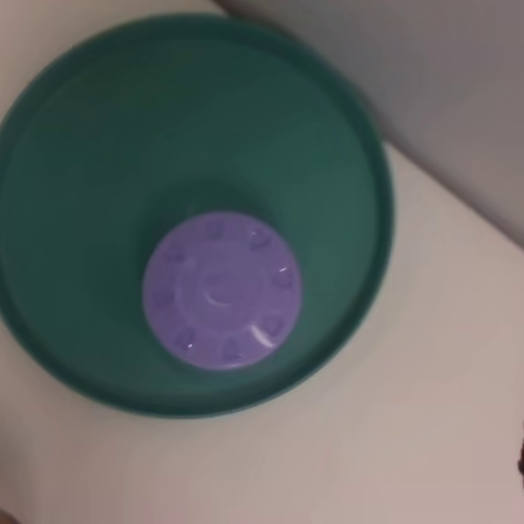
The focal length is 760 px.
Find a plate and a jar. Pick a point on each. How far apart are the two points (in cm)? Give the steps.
Plate: at (71, 175), depth ≈ 42.1 cm
Jar: at (221, 290), depth ≈ 38.2 cm
Offset in the image plane ≈ 10.3 cm
Depth offset = 42.1 − 38.2 = 3.9 cm
Total distance = √(offset in the image plane² + depth offset²) = √(10.3² + 3.9²) = 11.0 cm
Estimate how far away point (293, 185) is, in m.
0.422
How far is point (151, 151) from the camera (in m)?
0.425
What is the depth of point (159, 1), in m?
0.457
